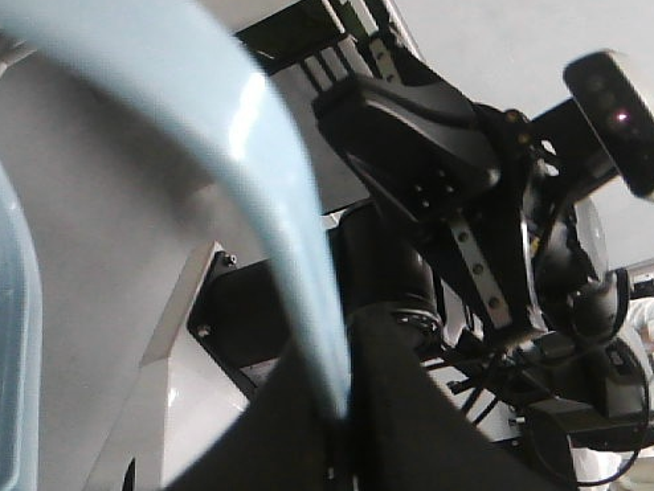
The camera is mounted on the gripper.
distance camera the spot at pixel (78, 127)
1402 mm

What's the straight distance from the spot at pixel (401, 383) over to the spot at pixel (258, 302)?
332 mm

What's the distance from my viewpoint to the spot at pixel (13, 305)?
230 mm

